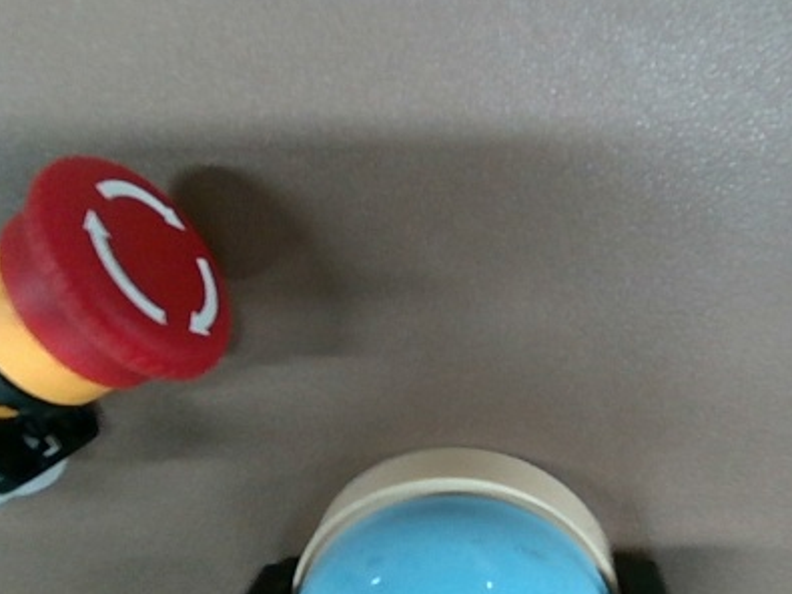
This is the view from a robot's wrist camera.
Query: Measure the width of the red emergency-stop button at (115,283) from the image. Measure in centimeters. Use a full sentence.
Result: For the red emergency-stop button at (115,283), the width is 4 centimetres.
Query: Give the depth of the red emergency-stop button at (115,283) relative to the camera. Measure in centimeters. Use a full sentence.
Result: The red emergency-stop button at (115,283) lies at roughly 11 centimetres from the camera.
